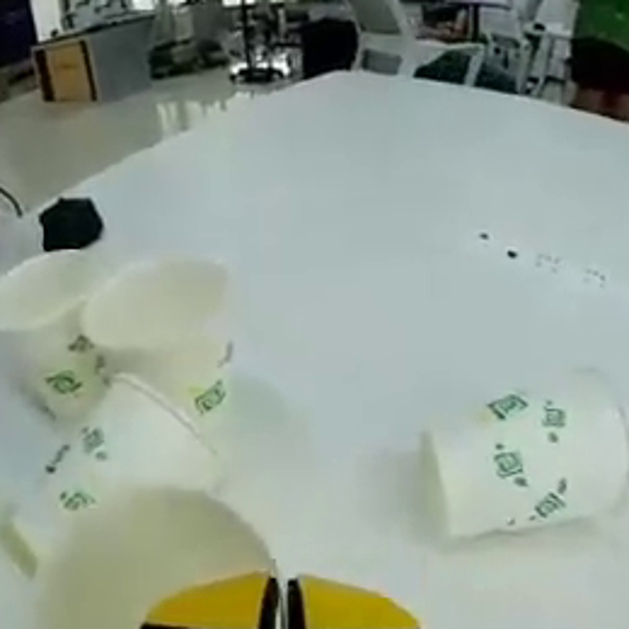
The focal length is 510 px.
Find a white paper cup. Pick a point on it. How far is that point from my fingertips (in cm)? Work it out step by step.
Where the fingertips would meet: at (321, 540), depth ≈ 12.8 cm
White paper cup: at (156, 322), depth ≈ 22.6 cm
Forward = object depth − fingertip depth = 22.6 − 12.8 = 9.8 cm
Right of the fingertips ≈ -6.7 cm
Down from the fingertips ≈ -6.0 cm
Straight-line distance = √(forward² + right² + down²) = √(9.8² + (-6.7)² + (-6.0)²) = 13.3 cm
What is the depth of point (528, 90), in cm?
247.2
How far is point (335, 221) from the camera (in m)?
0.451
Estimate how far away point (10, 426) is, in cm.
29.0
